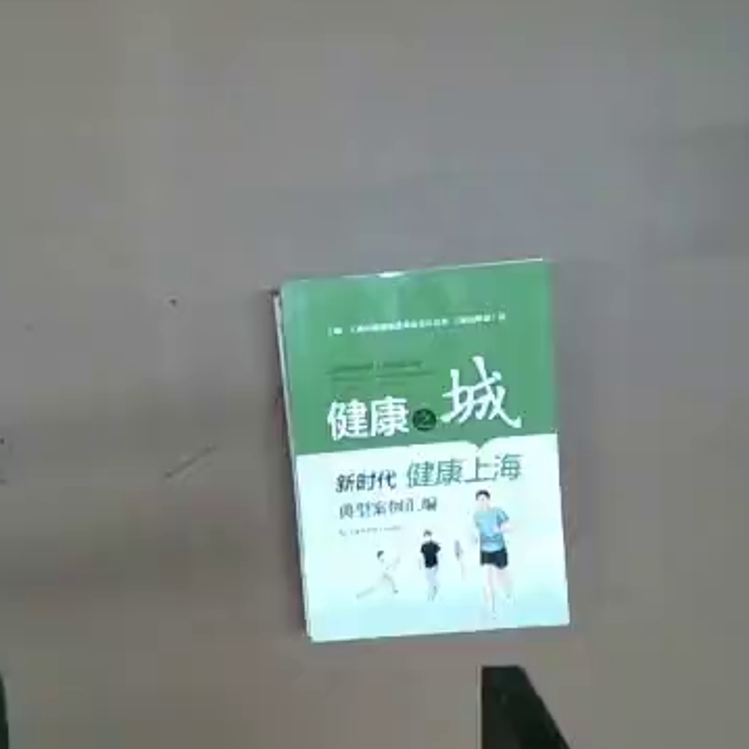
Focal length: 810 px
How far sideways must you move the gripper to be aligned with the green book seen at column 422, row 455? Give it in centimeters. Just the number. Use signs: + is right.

9.0

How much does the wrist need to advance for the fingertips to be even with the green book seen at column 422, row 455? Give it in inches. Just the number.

14.6

